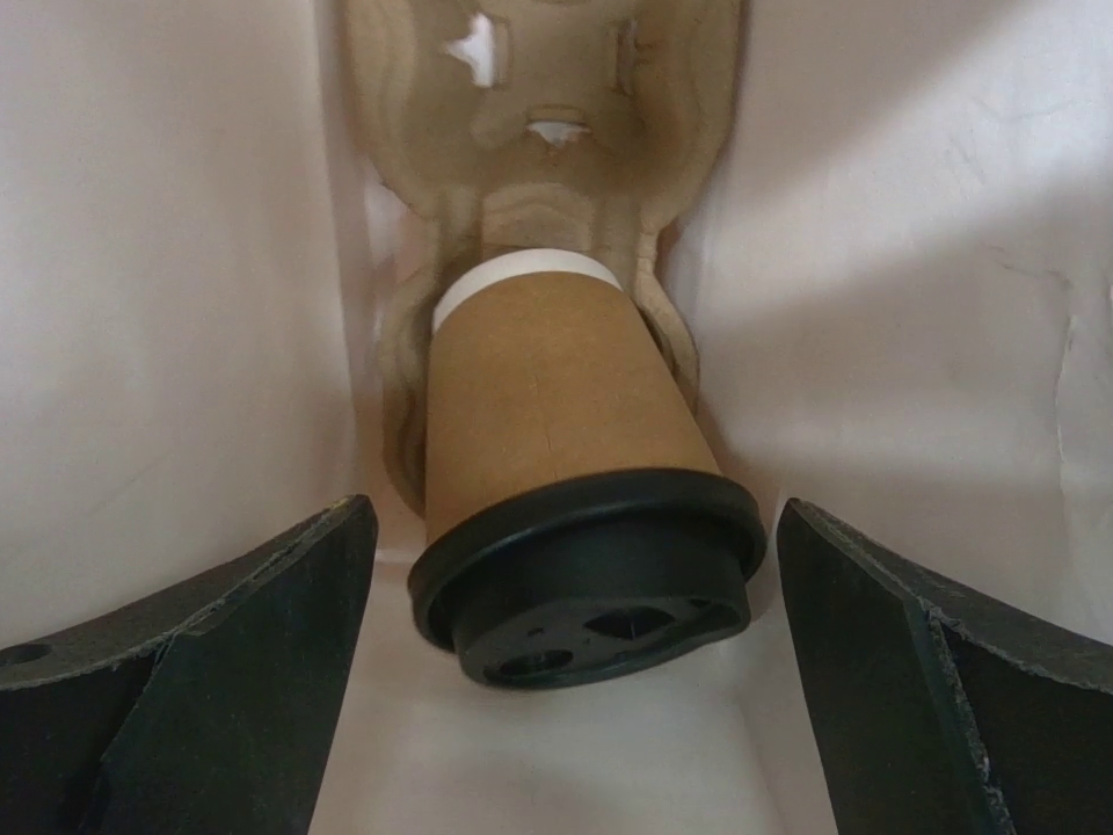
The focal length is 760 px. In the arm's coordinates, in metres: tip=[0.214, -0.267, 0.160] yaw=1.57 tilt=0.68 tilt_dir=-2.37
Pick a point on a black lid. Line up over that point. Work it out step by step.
Black lid: pixel (595, 583)
Going straight down, the gripper lands at: (577, 520)
Error right in the picture ≈ 0.018 m
Error up in the picture ≈ 0.006 m (as if seen from straight overhead; perspective puts the point's pixel below the landing spot)
Picture right, in the arm's axes = (cos(yaw), sin(yaw)) = (cos(1.57), sin(1.57)) = (0.001, 1.000)
Picture up, in the arm's axes = (-sin(yaw), cos(yaw)) = (-1.000, 0.001)
Move = error right × picture right + error up × picture up = 0.018 × (0.001, 1.000) + 0.006 × (-1.000, 0.001) = (-0.006, 0.018) m
Goal = tip + move = (0.214, -0.267) + (-0.006, 0.018) = (0.208, -0.249) m
Distance to move = √((-0.006)² + 0.018²) = 0.019 m
Lined up before the move (within 0.02 m)? 0.019 < 0.02, so yes
